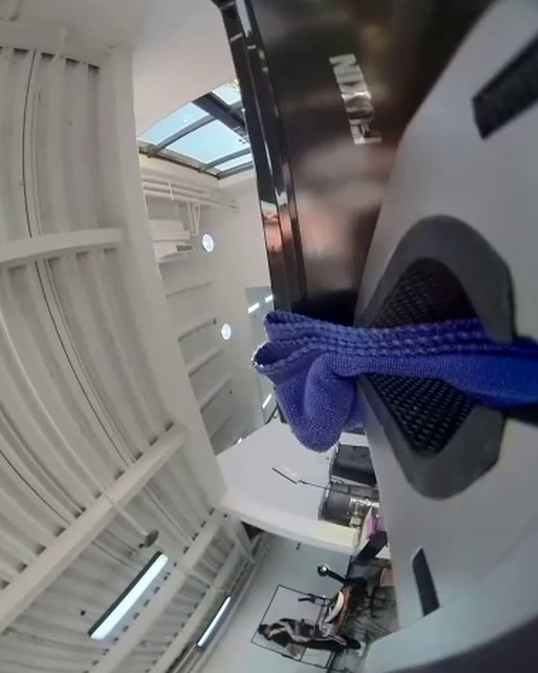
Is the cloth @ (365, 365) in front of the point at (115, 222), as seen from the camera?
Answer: Yep
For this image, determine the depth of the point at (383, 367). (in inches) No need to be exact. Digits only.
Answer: 3
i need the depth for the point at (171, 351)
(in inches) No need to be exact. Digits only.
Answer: 71
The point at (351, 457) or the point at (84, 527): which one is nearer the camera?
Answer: point at (84, 527)
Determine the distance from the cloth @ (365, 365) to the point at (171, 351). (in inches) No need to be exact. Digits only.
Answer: 76
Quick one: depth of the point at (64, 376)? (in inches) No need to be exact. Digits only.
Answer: 45
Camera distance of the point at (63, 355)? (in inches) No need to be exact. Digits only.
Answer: 45
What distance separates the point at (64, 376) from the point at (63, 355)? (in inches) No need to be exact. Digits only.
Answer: 6
